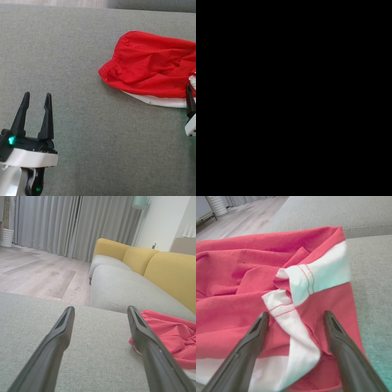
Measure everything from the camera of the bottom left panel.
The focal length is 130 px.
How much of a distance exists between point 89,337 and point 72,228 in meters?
3.521

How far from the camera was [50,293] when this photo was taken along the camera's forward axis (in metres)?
1.285

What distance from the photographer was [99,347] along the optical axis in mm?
257

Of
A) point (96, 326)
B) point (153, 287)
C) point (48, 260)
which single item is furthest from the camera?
point (48, 260)

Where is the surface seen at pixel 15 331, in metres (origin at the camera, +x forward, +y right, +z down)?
(0.249, -0.157, 0.072)

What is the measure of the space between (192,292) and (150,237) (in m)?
1.962

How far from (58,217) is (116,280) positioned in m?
3.049

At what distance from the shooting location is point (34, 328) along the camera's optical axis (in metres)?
0.270

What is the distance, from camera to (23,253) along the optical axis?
2.636m

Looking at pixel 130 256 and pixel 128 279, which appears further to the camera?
pixel 130 256

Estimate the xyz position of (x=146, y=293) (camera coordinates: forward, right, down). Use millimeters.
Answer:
(780, 286, -3)

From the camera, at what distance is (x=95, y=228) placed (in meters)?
3.341

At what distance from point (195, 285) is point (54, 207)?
3.407 metres

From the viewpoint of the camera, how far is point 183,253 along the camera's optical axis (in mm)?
1514

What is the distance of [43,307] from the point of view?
35.6 cm

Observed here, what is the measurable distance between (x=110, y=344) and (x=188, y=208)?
2.063 m

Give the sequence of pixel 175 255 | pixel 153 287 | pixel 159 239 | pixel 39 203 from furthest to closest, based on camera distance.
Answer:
pixel 39 203, pixel 159 239, pixel 175 255, pixel 153 287

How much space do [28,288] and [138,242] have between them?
2638 mm

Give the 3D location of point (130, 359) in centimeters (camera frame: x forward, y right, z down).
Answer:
(24.8, 6.2, 12.6)

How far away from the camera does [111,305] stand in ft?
2.040

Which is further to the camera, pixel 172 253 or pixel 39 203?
pixel 39 203

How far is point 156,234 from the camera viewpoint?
7.309ft

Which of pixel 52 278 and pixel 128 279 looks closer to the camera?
pixel 128 279
